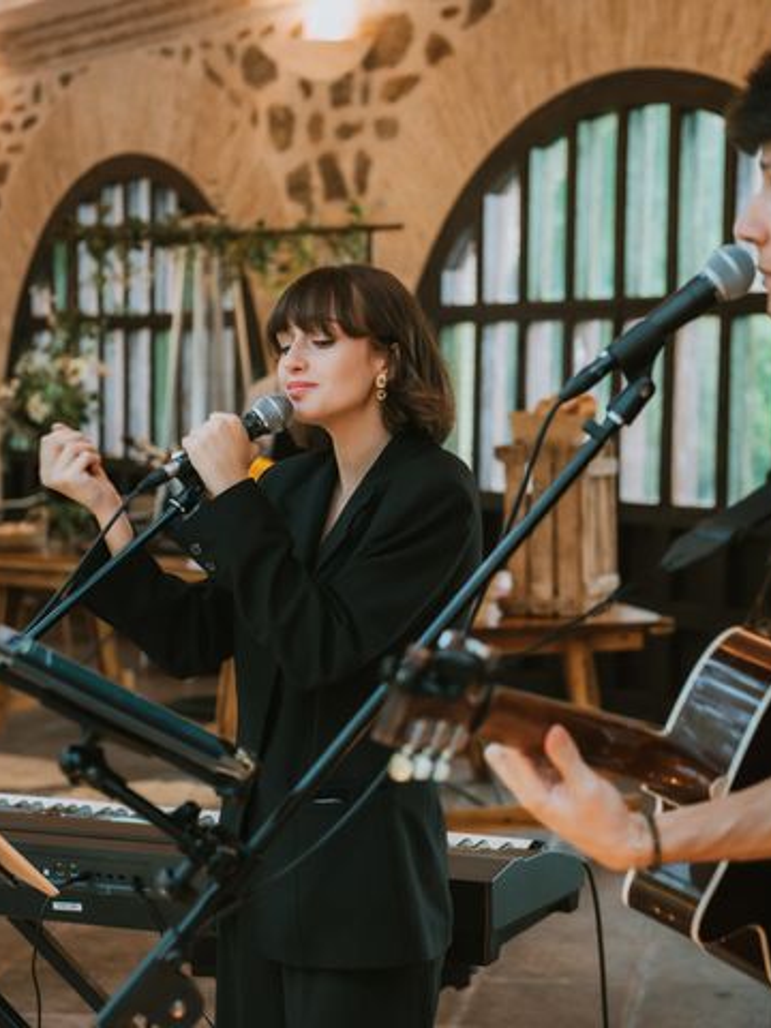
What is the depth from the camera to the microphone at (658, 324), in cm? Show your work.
Edges: (562, 402), (742, 244)
Actual span parallel to the image plane: about 22.8 cm
Apparent span = sqrt((742 - 562)^2 + (402 - 244)^2) = 240 px
Focal length: about 1650 px
Distance = focal length * actual span / apparent span = 1650 * 22.8 / 240 = 156.8 cm
